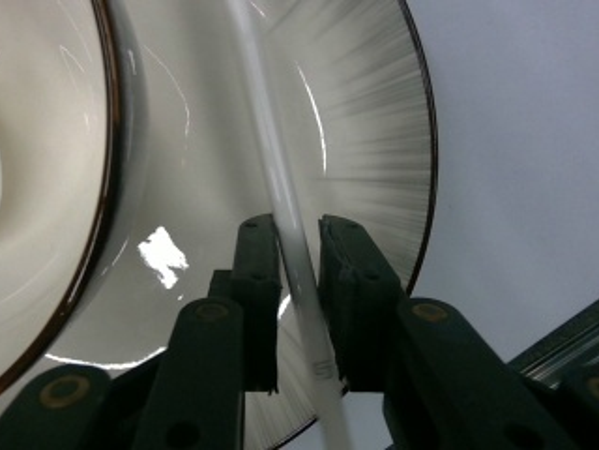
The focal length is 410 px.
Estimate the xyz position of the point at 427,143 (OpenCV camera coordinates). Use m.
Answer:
(0.034, -0.022, 0.112)

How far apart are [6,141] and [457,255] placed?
0.467 feet

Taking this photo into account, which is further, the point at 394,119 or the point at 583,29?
the point at 583,29

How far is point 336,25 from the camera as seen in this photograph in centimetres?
10.9

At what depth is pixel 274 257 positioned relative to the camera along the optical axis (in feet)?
0.276

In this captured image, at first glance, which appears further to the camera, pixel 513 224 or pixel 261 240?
pixel 513 224

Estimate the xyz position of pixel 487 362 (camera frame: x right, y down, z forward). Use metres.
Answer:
(0.027, 0.020, 0.062)

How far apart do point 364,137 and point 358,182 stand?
1.3 centimetres

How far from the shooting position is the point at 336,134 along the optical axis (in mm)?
120

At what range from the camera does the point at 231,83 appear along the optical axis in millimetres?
120

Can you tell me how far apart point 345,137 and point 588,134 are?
86mm

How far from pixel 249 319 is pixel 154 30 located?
0.289ft

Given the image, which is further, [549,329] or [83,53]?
[549,329]

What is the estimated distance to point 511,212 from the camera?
145 millimetres

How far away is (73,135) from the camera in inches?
4.06

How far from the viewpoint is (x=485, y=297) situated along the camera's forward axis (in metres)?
0.148

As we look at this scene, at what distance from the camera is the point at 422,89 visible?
108 millimetres

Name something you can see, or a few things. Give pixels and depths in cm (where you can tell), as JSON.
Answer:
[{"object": "plate", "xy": [373, 120], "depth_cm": 11.6}, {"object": "white chopstick", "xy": [285, 220]}, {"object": "bowl", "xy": [8, 216], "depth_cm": 10.1}]
